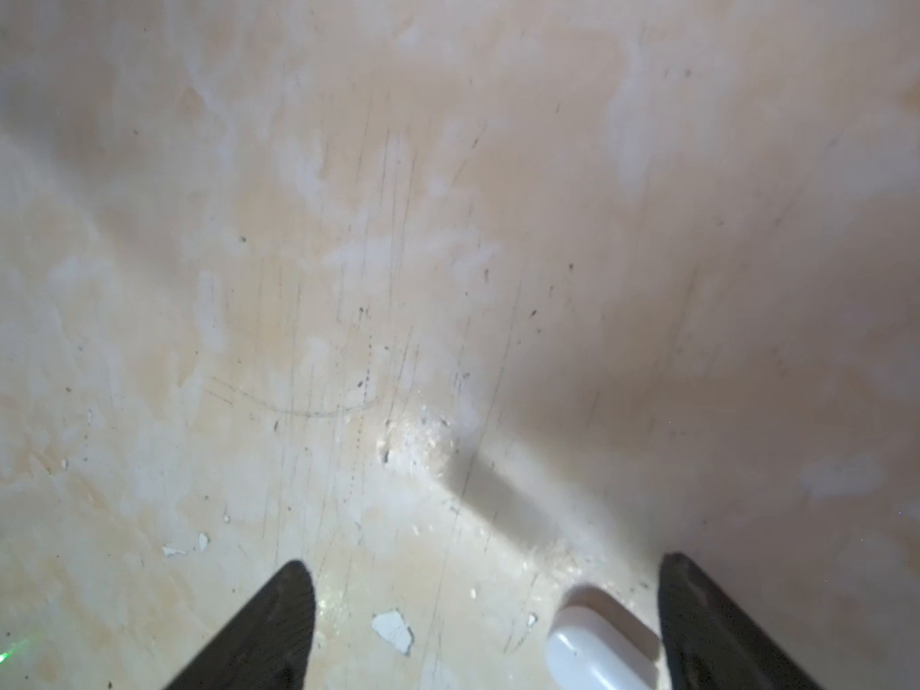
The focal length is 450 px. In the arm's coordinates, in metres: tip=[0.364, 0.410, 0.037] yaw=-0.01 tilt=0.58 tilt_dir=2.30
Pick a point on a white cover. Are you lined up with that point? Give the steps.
White cover: pixel (597, 664)
Spot straight below the gripper: (515, 544)
Offset right in the image ≈ 0.020 m
Offset up in the image ≈ -0.021 m
Image right, in the arm's axes = (cos(yaw), sin(yaw)) = (cos(-0.01), sin(-0.01)) = (1.000, -0.010)
Image up, in the arm's axes = (-sin(yaw), cos(yaw)) = (0.010, 1.000)
Move = offset right · image right + offset up · image up = 0.020 · (1.000, -0.010) + (-0.021) · (0.010, 1.000) = (0.020, -0.021) m
Goal = tip + move = (0.364, 0.410) + (0.020, -0.021) = (0.384, 0.389) m
Length of the move = √(0.020² + (-0.021)²) = 0.029 m
Lined up (within 0.02 m)? 0.029 ≥ 0.02, so no
